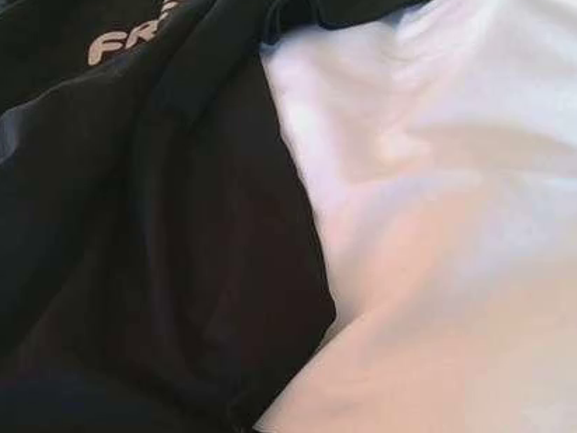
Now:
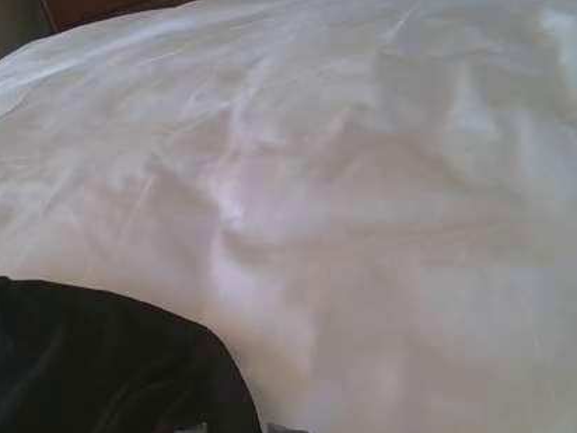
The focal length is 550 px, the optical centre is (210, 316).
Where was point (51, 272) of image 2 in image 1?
out of view
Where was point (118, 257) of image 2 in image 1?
out of view
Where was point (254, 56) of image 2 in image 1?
out of view
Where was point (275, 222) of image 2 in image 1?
out of view
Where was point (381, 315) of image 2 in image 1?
out of view
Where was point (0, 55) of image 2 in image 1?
out of view
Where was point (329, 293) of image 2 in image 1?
out of view
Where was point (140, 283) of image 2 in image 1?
out of view
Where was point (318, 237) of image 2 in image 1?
out of view
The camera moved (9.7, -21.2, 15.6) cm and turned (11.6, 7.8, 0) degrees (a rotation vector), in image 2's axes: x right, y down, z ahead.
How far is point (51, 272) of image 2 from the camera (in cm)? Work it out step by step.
Match in image 1: out of view, so can't triangulate
Depth by eye ≈ 41.8 cm
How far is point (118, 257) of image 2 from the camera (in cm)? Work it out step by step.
Match in image 1: out of view, so can't triangulate
Depth by eye ≈ 41.0 cm
